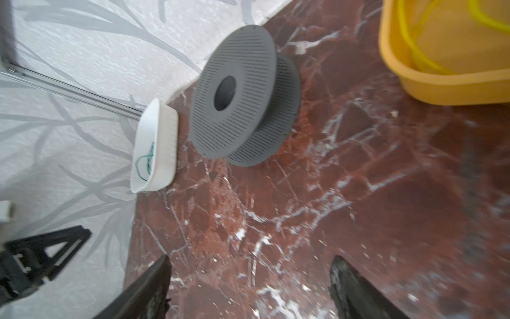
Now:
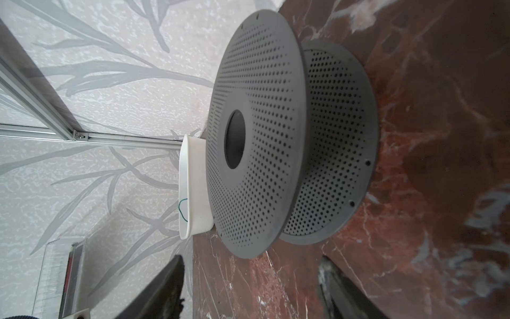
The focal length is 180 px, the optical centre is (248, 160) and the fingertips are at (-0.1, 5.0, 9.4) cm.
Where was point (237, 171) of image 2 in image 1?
[224, 112]
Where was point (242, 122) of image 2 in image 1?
[233, 83]
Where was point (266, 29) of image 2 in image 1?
[259, 36]
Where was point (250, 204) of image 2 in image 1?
[232, 129]
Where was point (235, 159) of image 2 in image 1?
[219, 106]
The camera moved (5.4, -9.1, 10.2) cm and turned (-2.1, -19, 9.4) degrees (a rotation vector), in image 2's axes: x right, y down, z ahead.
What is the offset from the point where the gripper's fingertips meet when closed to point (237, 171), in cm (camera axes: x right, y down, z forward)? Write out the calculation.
Match in image 1: (224, 112)
Lens distortion: small
With the camera's turn undone = (224, 112) rotated by (2.1, 19, -9.4) degrees = (276, 104)
Disparity in y = 104 - 171 = -67 px
Pixels from centre = 104 - 160 = -56 px
Depth = (focal length * move down - pixels from centre * move ahead) / disparity = (180 * (-9.1) - (-56) * 10.2) / (-67) = (-1638 - (-571.2)) / (-67) = -1066.8 / (-67) = 15.9 cm
Right of the camera = (x - centre x) * depth / focal length = (237 - 248) * 15.9 / 180 = -1.0 cm
Down from the camera = (y - centre y) * depth / focal length = (171 - 160) * 15.9 / 180 = 1.0 cm
Offset = (right, down, depth) - fingertips = (-1.0, 1.0, 15.9) - (-0.1, 5.0, 9.4) = (-0.9, -4.0, 6.5) cm
Would the fingertips close on that exact spot? no
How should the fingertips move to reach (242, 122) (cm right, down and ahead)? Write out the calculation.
Match in image 1: (233, 83)
Lens distortion: small, but non-square pixels can throw off triangulation
Depth: about 17.6 cm
Right of the camera: about -0.6 cm
Down from the camera: about -3.5 cm
Offset = (right, down, depth) - fingertips = (-0.6, -3.5, 17.6) - (-0.1, 5.0, 9.4) = (-0.5, -8.5, 8.2) cm
Would the fingertips close on that exact spot? no
